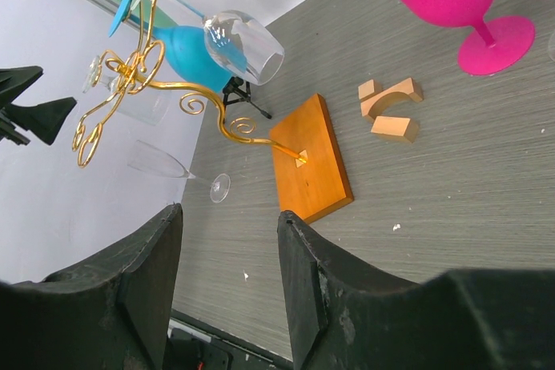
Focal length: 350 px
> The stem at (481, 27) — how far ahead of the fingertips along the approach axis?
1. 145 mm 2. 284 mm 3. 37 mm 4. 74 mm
2
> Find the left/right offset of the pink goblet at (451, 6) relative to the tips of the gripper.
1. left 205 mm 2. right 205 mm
2
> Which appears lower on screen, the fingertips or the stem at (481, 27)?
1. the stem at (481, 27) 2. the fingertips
2
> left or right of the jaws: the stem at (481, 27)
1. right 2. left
1
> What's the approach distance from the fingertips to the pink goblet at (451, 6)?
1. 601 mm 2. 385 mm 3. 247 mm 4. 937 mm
3
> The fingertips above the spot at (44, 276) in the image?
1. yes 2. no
1
